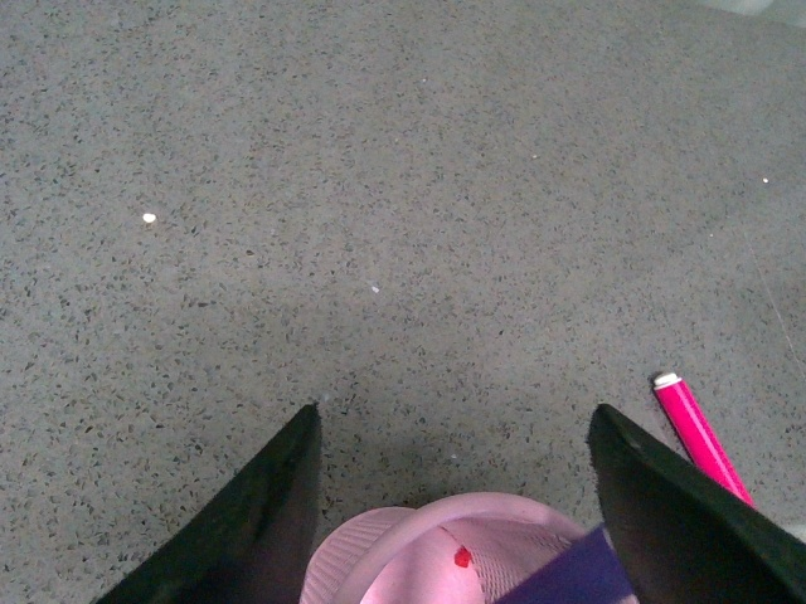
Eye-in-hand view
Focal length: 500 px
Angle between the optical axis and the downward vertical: 30 degrees
